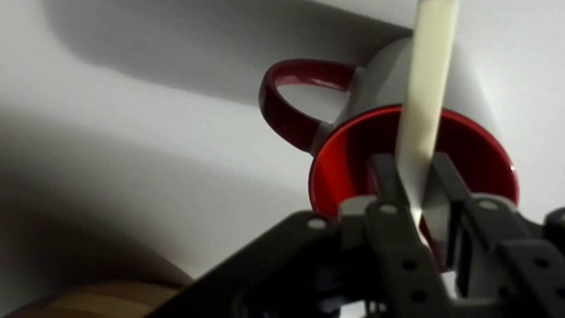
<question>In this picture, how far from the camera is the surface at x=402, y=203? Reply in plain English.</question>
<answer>I'd say 13.1 centimetres.</answer>
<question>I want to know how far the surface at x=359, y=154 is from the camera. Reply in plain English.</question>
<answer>I'd say 25.2 centimetres.</answer>
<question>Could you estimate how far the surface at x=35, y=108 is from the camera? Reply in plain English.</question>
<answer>40.7 centimetres, roughly.</answer>
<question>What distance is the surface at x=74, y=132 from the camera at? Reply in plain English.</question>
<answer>40.9 centimetres or so.</answer>
